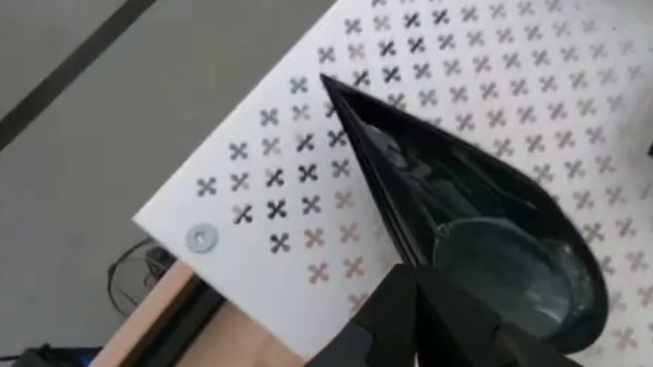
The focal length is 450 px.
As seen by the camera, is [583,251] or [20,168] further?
[20,168]

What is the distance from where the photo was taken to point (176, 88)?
51.51 inches

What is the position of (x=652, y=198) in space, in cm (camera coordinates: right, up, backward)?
(10.3, -0.5, -13.1)

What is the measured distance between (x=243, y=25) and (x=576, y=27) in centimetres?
131.9

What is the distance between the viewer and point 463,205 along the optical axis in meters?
0.13

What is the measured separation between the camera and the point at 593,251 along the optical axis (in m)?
0.13

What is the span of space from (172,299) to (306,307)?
0.501 ft

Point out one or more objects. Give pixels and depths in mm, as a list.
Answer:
- glossy black teardrop plate (484, 219): 124 mm

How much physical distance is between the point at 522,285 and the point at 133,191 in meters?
1.22

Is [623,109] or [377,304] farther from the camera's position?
[623,109]

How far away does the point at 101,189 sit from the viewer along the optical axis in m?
1.22

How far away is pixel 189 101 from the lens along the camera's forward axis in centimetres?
129.1

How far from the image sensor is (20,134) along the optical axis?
1297mm

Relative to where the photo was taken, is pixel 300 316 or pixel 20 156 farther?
pixel 20 156

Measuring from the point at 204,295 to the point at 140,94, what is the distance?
46.28 inches

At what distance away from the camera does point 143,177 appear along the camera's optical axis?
3.998ft

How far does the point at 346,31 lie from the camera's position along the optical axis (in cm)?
16.3

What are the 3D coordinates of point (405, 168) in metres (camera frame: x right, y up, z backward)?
(0.023, 0.004, -0.130)
